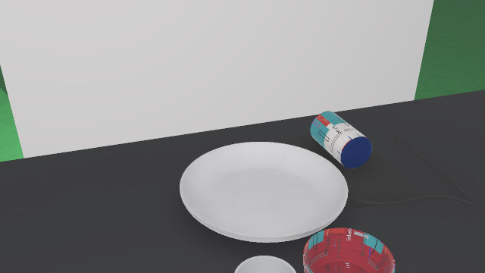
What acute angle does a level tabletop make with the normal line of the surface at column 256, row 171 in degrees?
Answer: 90
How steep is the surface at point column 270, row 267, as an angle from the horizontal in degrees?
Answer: 90
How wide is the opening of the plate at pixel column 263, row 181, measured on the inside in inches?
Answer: 10
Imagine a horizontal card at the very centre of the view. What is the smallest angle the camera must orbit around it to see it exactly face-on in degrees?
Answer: 62
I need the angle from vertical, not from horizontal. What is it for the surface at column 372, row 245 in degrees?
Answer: 6
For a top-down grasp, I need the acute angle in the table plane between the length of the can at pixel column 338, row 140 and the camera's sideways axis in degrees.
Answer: 69
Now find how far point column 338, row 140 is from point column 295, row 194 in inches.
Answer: 5
